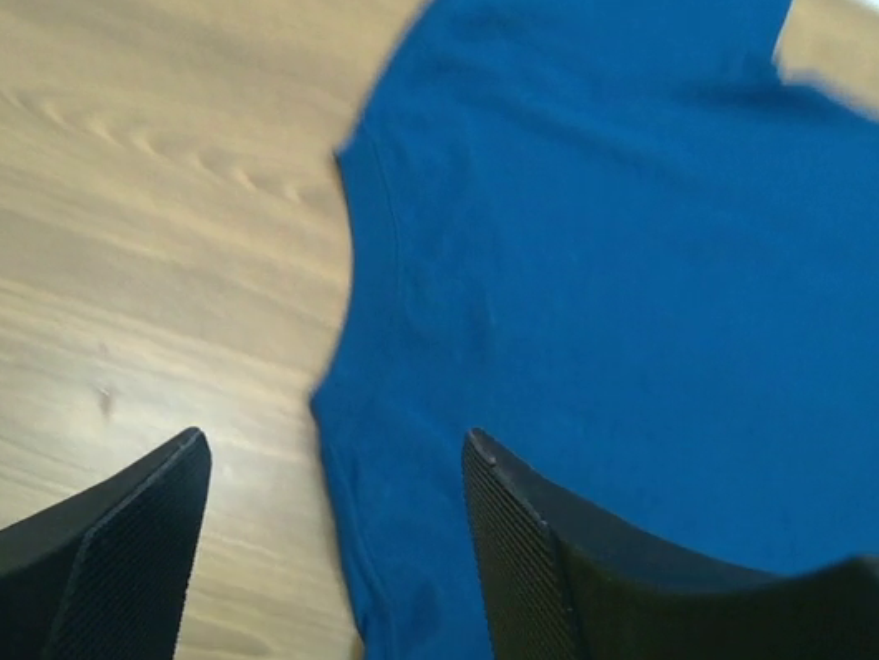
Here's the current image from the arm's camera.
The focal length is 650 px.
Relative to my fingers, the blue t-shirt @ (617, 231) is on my right.
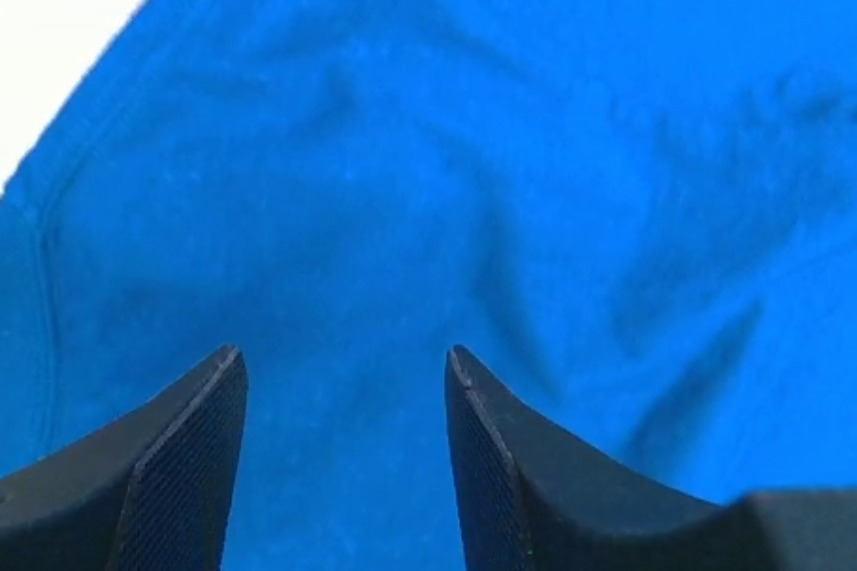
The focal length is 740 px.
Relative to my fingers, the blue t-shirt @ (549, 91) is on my right.
